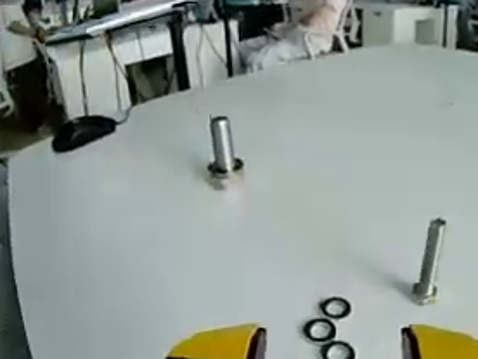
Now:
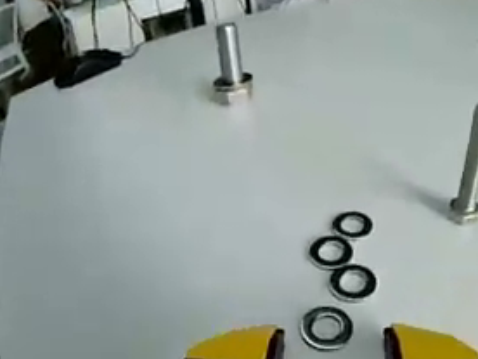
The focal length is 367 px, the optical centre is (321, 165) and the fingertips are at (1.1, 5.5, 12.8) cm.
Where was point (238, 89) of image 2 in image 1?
[231, 176]
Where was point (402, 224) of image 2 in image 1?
[375, 307]
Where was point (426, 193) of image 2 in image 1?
[395, 277]
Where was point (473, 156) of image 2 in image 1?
[430, 255]
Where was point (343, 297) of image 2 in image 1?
out of view
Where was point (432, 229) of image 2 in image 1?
[399, 310]
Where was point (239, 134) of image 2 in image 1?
[234, 219]
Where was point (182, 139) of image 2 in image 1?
[183, 222]
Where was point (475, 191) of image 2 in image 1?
[433, 278]
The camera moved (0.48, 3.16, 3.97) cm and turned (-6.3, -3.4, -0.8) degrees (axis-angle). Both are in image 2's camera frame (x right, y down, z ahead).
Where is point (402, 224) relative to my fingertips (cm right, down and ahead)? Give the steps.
In image 1: (375, 307)
Lens distortion: too large to triangulate
Depth ~ 16.6 cm
Right of the camera = (x - centre x) * depth / focal length = (402 - 321) * 16.6 / 367 = 3.7 cm
Down from the camera = (y - centre y) * depth / focal length = (224 - 165) * 16.6 / 367 = 2.7 cm
Offset = (right, down, depth) - fingertips = (3.7, 2.7, 16.6) - (1.1, 5.5, 12.8) = (2.6, -2.8, 3.8) cm
Between the fingers? no
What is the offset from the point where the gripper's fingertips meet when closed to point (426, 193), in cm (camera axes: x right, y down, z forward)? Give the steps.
In image 1: (395, 277)
Lens distortion: too large to triangulate
Depth ~ 18.4 cm
Right of the camera ~ 5.5 cm
Down from the camera ~ 1.4 cm
Offset = (right, down, depth) - fingertips = (5.5, 1.4, 18.4) - (1.1, 5.5, 12.8) = (4.4, -4.1, 5.6) cm
Between the fingers? no
